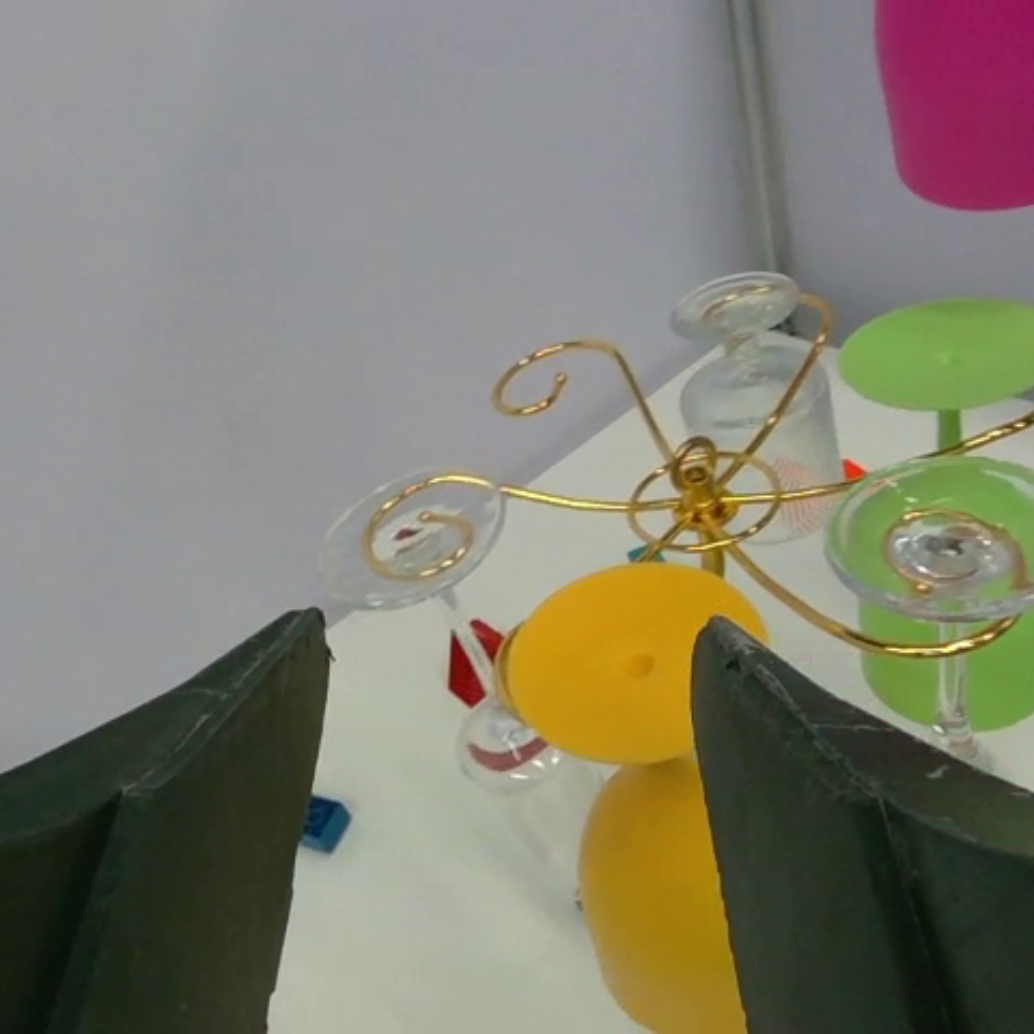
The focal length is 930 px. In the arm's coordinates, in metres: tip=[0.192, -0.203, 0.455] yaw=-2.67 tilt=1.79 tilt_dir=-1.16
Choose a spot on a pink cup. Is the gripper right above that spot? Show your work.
Pink cup: at (1019, 76)
Spot straight below the gripper: below the picture
Gap right in the picture ≈ 0.159 m
Gap up in the picture ≈ 0.186 m
Picture right, in the arm's axes = (cos(yaw), sin(yaw)) = (cos(-2.67), sin(-2.67)) = (-0.891, -0.454)
Picture up, in the arm's axes = (-sin(yaw), cos(yaw)) = (0.454, -0.891)
Move = gap right * picture right + gap up * picture up = 0.159 * (-0.891, -0.454) + 0.186 * (0.454, -0.891) = (-0.057, -0.238) m
Goal = tip + move = (0.192, -0.203) + (-0.057, -0.238) = (0.135, -0.441) m
Length of the move = sqrt((-0.057)^2 + (-0.238)^2) = 0.245 m
Lined up (within 0.02 m)? 0.245 >= 0.02, so no
